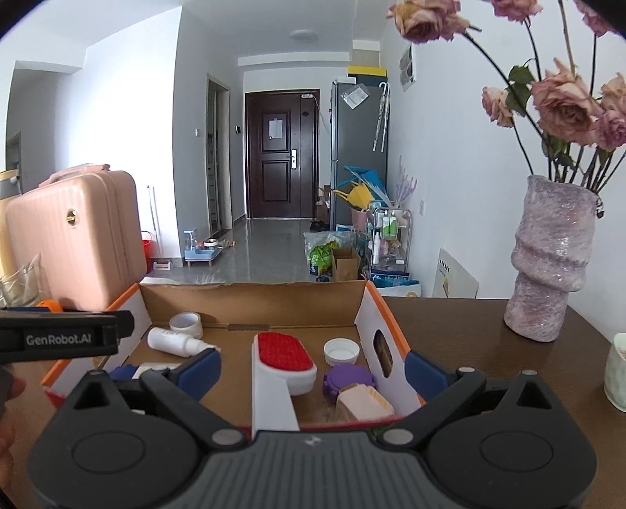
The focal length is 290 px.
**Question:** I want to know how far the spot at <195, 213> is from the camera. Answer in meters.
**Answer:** Approximately 2.95m.

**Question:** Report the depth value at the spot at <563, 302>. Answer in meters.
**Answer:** Approximately 0.32m.

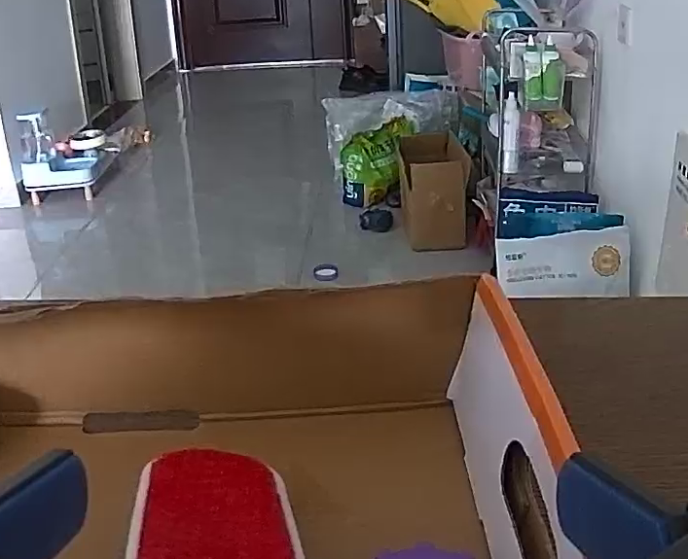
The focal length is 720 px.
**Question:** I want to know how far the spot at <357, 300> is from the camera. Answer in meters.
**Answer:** Approximately 0.31m.

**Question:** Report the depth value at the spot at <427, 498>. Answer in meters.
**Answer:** Approximately 0.29m.

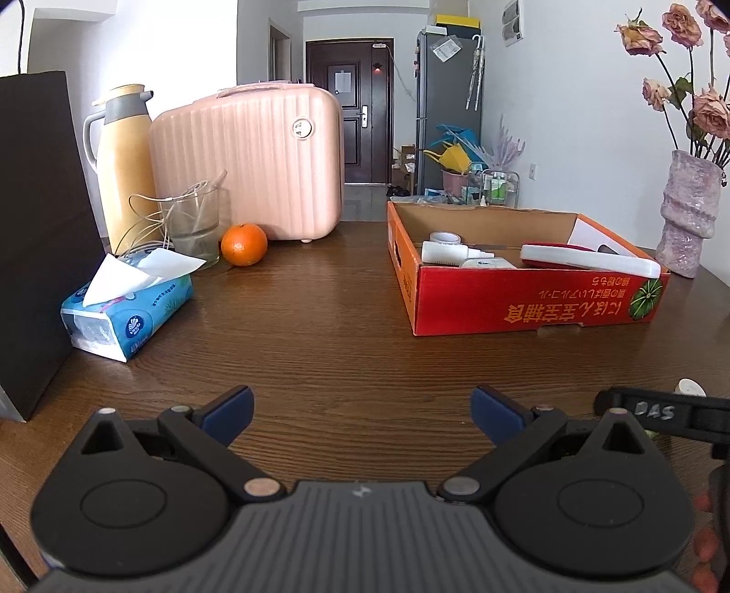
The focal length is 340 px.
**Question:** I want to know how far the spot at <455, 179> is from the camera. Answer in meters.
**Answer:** Approximately 2.43m.

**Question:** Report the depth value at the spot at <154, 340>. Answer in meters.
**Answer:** Approximately 0.30m.

